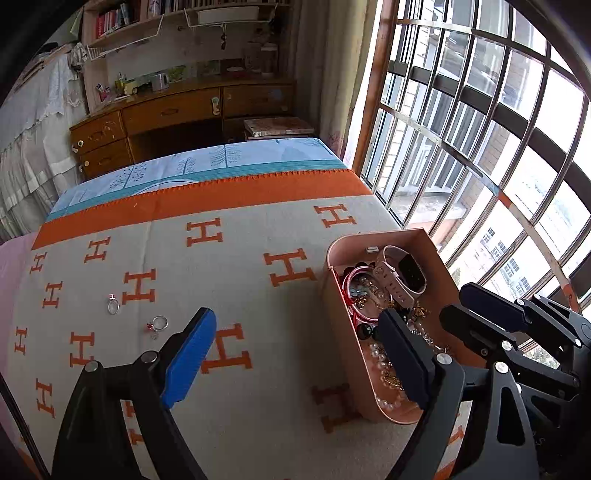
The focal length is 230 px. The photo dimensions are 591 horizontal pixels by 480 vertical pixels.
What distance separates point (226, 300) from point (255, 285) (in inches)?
1.33

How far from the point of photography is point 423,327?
0.201m

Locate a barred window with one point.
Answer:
(480, 148)

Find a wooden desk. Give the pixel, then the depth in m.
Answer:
(185, 111), 0.805 m

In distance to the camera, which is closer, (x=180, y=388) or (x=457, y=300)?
(x=180, y=388)

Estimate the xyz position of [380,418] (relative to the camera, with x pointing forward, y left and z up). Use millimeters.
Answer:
(121, -62, -120)

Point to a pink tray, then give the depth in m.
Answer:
[431, 268], 0.219 m

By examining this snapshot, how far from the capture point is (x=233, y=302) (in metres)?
0.212

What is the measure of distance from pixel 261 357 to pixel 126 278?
182mm

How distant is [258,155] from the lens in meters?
0.410

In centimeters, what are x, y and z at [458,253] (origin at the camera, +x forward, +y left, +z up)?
(53.4, -47.6, -0.8)

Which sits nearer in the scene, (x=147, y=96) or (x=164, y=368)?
(x=164, y=368)

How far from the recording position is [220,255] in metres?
0.248

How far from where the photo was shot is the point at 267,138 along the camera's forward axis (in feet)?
2.542

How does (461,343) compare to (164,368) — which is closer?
(164,368)

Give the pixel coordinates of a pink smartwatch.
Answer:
(403, 275)

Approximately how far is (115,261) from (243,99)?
0.935 m

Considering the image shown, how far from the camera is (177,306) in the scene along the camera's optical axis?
0.665 feet

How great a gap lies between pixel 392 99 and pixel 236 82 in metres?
0.667

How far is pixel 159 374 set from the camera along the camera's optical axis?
63 millimetres

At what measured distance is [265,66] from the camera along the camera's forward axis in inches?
35.55

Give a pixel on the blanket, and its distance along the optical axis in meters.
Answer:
[229, 266], 0.240 meters
